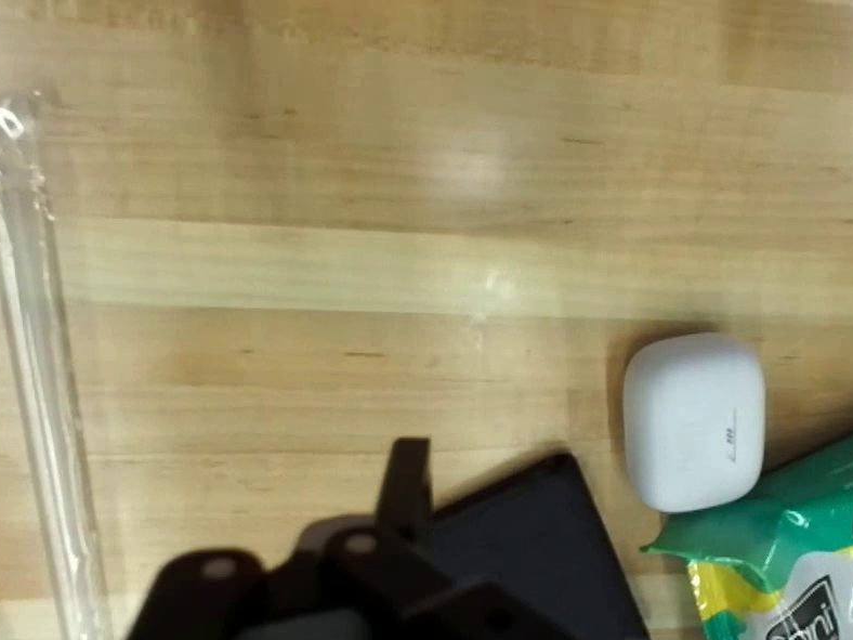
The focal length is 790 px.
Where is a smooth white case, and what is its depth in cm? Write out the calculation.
Pixel: (693, 377)
Edge pixels: (691, 336), (698, 508)
Apparent size = sqrt((698 - 691)^2 + (508 - 336)^2) = 172 px
Actual size: about 6.1 cm
Distance from the camera = focal length * actual size / apparent size = 790 * 6.1 / 172 = 28.0 cm
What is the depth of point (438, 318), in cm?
26.4
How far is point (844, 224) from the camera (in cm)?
28.0
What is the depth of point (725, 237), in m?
0.273
